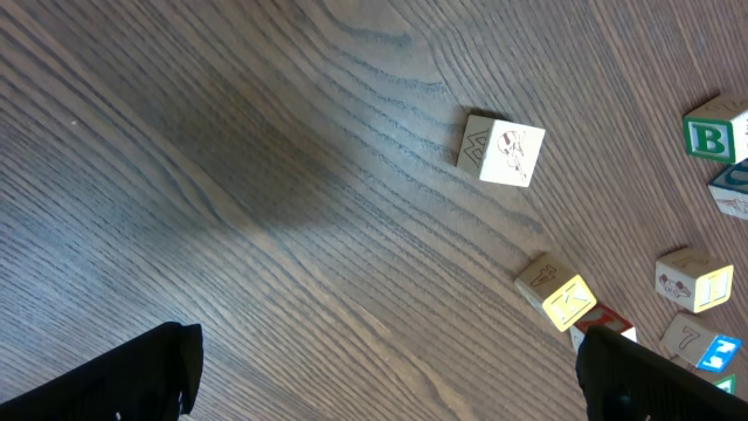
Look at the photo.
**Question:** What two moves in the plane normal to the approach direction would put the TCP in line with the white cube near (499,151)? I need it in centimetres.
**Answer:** 6.2 cm to the right; 1.6 cm up

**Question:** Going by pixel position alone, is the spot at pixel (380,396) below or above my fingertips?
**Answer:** below

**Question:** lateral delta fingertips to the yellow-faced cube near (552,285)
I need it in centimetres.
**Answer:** 10.8 cm to the right

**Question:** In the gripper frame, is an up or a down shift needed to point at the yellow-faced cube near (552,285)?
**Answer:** down

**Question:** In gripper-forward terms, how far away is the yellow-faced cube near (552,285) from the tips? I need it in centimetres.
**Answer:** 11.5 cm

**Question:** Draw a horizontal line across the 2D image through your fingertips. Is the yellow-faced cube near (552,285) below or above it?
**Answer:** above

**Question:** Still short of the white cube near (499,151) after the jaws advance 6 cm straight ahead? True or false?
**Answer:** true

